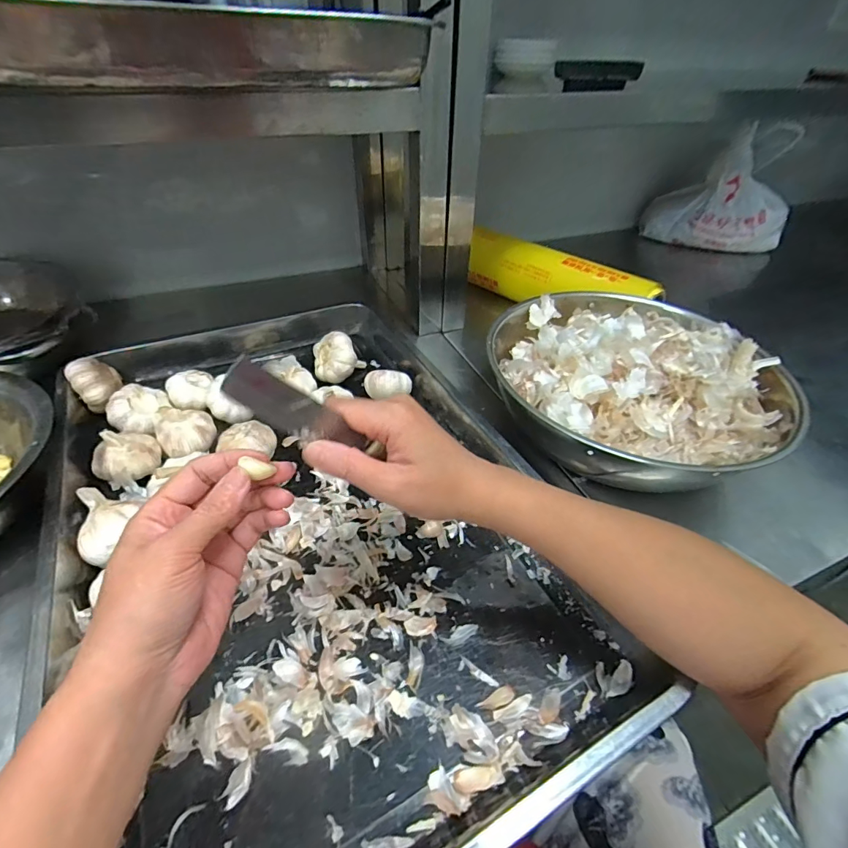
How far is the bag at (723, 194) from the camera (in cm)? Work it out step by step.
Opposite edges: (641, 215), (788, 214)
Physical span ≈ 33.3 cm
Span in pixels = √((788 - 641)² + (215 - 214)²) = 147 px
Focal length ≈ 430 px
Distance = focal length · physical span / span in pixels = 430 · 33.3 / 147 = 97.4 cm
